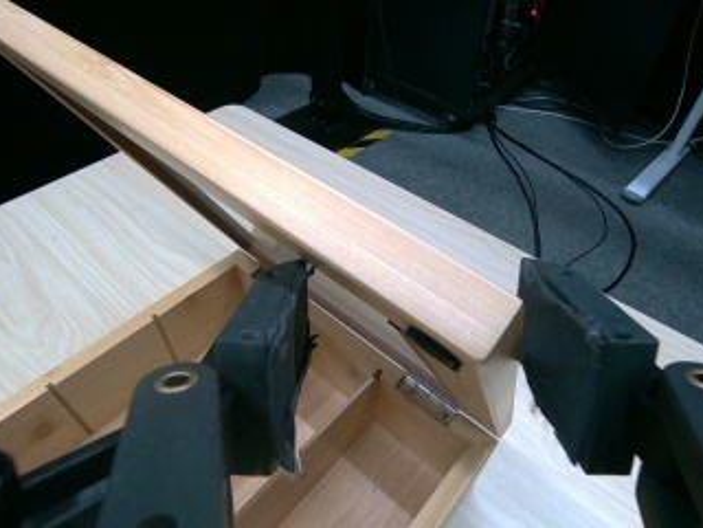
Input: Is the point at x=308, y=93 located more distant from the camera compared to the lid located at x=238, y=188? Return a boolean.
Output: True
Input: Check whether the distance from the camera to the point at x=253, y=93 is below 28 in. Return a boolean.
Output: False
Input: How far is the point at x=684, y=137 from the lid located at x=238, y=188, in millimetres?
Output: 1843 mm
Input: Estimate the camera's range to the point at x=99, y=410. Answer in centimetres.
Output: 32.4 cm
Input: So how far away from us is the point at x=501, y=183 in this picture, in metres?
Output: 1.506 m
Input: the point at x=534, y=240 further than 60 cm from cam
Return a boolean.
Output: True
